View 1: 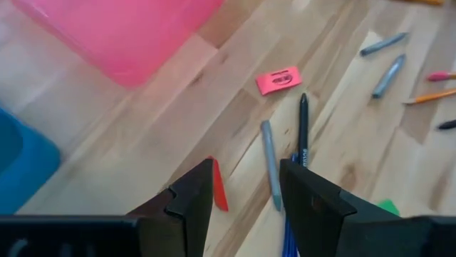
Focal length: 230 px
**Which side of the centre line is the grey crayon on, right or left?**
right

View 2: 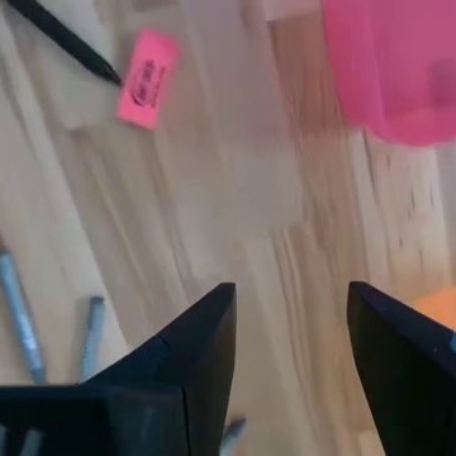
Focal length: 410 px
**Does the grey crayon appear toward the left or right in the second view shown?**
left

